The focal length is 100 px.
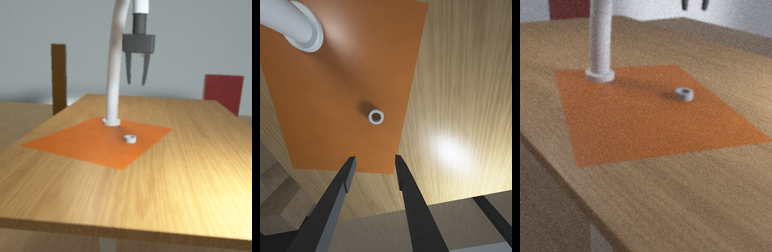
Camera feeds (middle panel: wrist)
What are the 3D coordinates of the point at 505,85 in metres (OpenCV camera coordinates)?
(0.384, -0.131, 0.323)

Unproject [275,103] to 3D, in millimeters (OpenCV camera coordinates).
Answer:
(-349, -72, 319)

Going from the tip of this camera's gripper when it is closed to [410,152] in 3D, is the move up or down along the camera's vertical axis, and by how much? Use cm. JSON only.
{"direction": "down", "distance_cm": 6.5}

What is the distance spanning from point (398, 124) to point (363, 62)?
0.220 metres

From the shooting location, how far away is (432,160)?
1.431 ft

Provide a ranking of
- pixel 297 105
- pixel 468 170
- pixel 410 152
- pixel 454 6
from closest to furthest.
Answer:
pixel 454 6 → pixel 297 105 → pixel 410 152 → pixel 468 170

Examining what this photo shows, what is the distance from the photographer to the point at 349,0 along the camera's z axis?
234 millimetres

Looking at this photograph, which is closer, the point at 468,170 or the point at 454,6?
the point at 454,6

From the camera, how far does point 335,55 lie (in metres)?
0.275

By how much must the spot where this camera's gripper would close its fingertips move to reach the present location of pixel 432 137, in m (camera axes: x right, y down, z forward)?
(0.193, 0.001, 0.259)

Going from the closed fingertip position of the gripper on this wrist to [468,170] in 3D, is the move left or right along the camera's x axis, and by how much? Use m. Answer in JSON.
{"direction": "right", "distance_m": 0.398}

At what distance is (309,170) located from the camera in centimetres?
43.3

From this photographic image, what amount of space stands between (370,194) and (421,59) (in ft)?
2.000

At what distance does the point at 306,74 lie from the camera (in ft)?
0.953

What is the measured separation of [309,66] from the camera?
28.3 centimetres

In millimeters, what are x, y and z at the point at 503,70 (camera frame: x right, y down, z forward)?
(357, -168, 306)

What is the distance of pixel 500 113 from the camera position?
0.362 m

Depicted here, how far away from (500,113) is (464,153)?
0.623 feet

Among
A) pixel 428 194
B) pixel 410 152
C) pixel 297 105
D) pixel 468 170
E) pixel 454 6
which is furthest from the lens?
pixel 428 194

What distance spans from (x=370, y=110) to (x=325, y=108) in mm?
149

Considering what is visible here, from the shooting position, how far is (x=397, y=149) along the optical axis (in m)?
0.407

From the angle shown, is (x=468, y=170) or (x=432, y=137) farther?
(x=468, y=170)

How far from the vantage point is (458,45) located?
0.909ft

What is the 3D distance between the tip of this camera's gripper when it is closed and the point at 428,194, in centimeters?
55.6

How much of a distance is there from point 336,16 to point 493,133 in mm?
634

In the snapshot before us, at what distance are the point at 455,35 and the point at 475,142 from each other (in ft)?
1.262

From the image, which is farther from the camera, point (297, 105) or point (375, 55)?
point (297, 105)
